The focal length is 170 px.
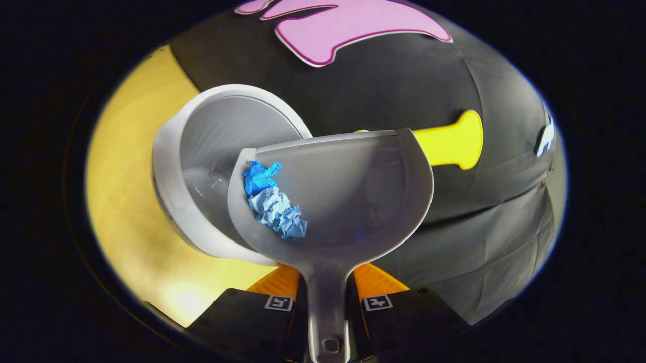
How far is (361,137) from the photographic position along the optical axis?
171 millimetres

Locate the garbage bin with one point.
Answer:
(176, 166)

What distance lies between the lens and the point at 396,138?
0.167 meters

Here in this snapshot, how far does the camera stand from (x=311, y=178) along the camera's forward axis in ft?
0.576

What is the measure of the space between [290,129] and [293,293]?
241mm

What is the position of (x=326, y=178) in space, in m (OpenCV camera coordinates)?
(0.003, -0.008, 0.175)

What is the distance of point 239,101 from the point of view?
0.152m

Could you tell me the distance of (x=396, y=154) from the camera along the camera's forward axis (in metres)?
0.166

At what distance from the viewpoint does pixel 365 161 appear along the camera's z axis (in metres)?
0.171

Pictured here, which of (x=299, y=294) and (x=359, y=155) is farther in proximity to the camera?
(x=359, y=155)

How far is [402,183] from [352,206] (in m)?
0.062

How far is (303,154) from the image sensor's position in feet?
0.584

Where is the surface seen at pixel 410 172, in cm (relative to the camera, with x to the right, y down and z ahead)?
(9.3, -1.6, 15.6)

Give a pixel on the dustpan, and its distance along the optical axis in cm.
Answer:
(348, 201), 16.7 cm

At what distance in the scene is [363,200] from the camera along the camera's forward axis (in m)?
0.165

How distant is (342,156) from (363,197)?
56 mm

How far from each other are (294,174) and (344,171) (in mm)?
55

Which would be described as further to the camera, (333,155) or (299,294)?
(333,155)
